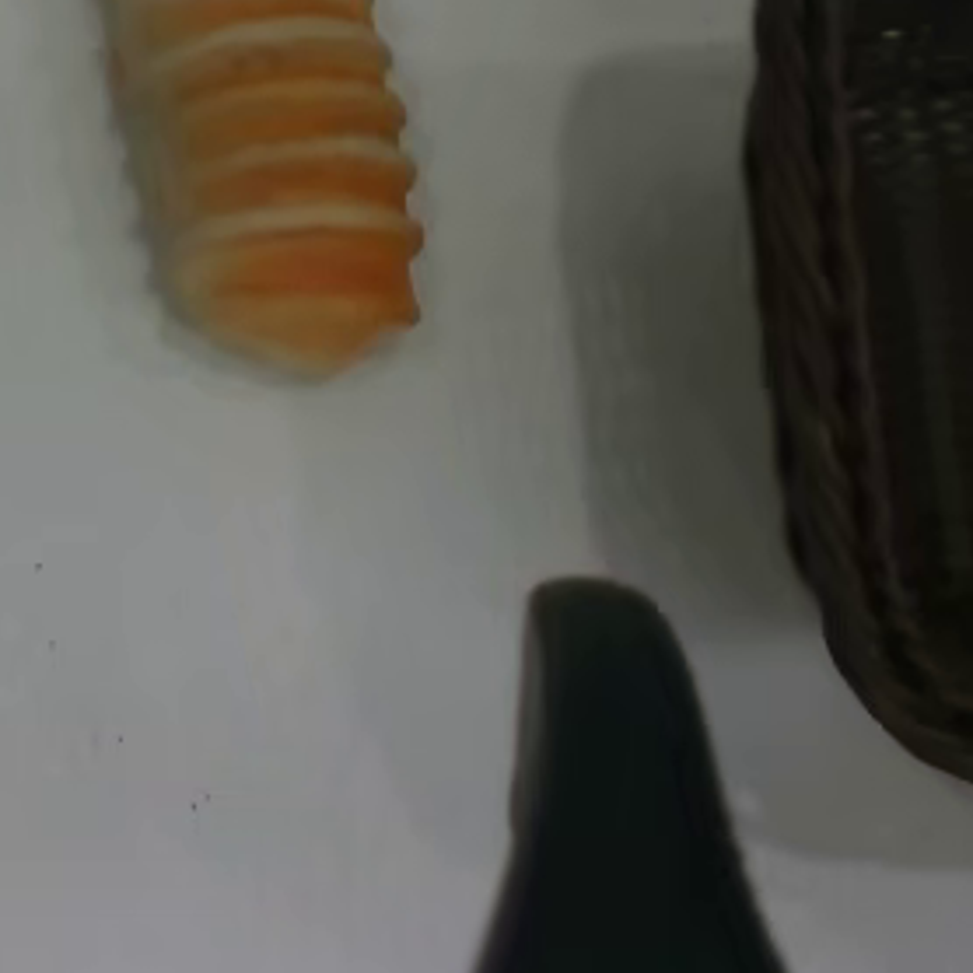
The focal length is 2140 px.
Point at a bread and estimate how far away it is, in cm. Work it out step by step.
Position in the image: (260, 113)
Endpoints: (124, 113), (387, 51)
Size in the image = sqrt((387 - 124)^2 + (113 - 51)^2) = 270 px
Physical size ≈ 6.3 cm
Distance = focal length * physical size / size in the image = 2140 * 6.3 / 270 = 49.9 cm
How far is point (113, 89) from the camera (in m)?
0.52
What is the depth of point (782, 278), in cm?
46.4
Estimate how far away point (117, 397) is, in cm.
49.0
